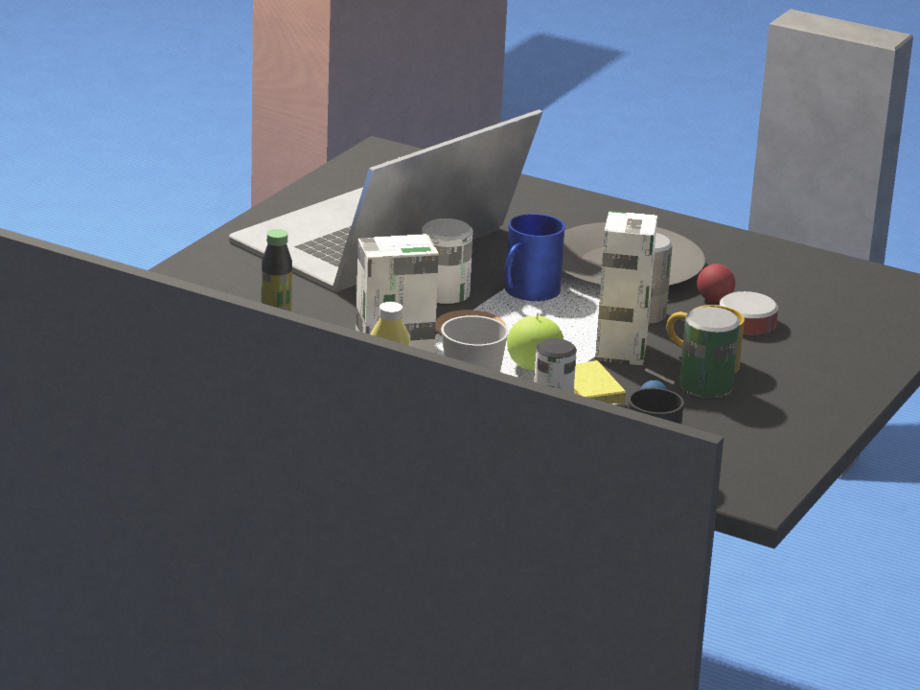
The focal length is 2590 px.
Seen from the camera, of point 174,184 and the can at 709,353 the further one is point 174,184.
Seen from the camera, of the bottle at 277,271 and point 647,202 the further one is point 647,202.
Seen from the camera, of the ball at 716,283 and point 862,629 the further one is point 862,629.
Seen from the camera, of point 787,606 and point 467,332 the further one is point 787,606.
